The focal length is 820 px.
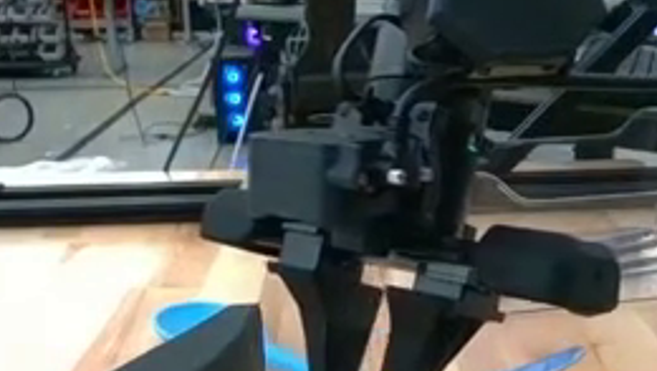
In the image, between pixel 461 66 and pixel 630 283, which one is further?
pixel 630 283

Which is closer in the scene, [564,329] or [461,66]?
[461,66]

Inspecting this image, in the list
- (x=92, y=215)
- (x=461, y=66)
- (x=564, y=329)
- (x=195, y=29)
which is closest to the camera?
(x=461, y=66)

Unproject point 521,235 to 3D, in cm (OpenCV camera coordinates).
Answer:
(7.4, 1.9, 30.6)

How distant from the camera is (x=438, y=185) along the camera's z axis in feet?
1.078

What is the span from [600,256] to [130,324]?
356mm

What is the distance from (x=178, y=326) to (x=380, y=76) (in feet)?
0.846

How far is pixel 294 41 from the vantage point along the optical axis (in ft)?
2.270

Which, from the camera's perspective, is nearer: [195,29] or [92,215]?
[92,215]

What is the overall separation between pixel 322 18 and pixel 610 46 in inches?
10.68

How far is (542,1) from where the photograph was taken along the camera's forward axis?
29.0cm

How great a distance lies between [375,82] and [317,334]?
0.113m

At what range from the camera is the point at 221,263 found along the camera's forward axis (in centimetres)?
65.1

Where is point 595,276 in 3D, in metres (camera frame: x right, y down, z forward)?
(0.099, 0.034, 0.294)

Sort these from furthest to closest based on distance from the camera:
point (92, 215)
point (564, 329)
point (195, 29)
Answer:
point (195, 29) > point (92, 215) > point (564, 329)

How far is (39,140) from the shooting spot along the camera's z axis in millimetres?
3678

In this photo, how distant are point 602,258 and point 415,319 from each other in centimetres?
8.1

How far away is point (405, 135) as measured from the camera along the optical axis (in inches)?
12.72

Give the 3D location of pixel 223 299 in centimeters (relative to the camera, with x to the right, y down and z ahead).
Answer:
(-7.2, 8.0, 58.8)

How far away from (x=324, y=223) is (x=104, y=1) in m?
4.768

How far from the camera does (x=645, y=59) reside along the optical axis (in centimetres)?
73.8

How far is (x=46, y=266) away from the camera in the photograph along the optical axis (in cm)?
67.3

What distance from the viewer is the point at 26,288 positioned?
630 millimetres
